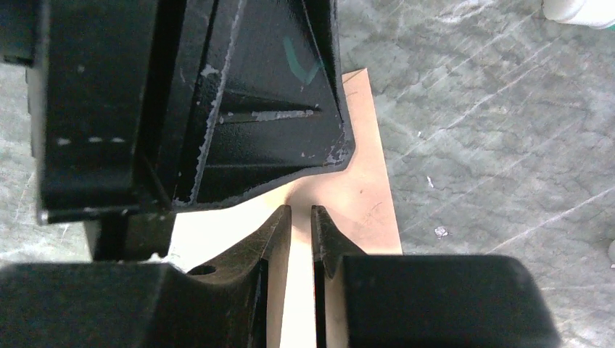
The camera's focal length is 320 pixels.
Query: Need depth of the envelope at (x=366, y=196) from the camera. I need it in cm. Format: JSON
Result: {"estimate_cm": 14.9}
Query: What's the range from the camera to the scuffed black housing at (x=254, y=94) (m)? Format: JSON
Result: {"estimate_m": 0.082}
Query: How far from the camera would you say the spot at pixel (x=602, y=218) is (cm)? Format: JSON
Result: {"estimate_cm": 15.4}
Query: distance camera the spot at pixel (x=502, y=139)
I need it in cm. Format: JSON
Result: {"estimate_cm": 13.8}
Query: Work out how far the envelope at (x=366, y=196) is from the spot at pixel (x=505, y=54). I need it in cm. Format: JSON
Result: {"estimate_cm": 8.1}
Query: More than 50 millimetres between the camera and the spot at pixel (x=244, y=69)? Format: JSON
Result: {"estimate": true}
